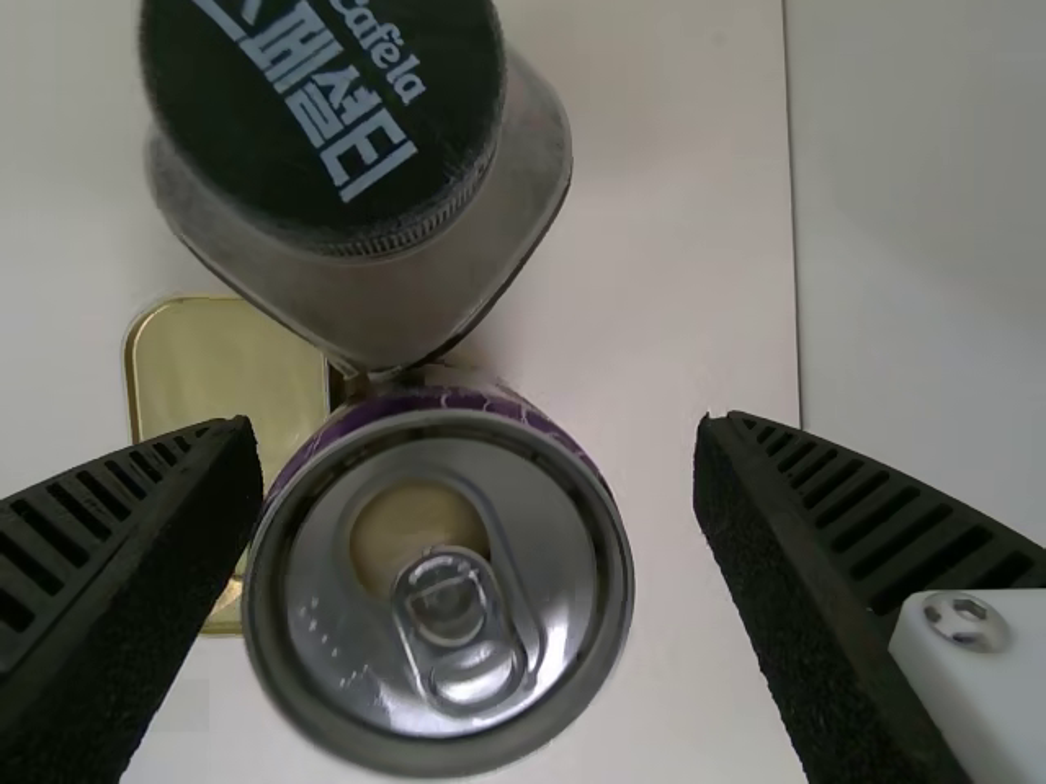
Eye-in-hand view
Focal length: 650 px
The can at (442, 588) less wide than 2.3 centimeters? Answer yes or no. no
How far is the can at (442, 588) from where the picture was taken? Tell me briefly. Looking through the camera, the can at (442, 588) is about 3.6 inches away.
